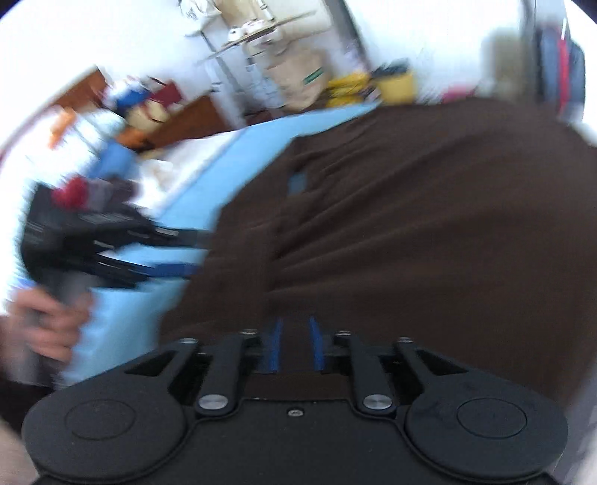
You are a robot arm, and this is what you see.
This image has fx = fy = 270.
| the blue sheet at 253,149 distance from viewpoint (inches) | 21.7 |
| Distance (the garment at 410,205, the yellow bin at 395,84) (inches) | 50.7 |
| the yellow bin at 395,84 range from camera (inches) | 44.5 |
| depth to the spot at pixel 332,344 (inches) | 3.9 |
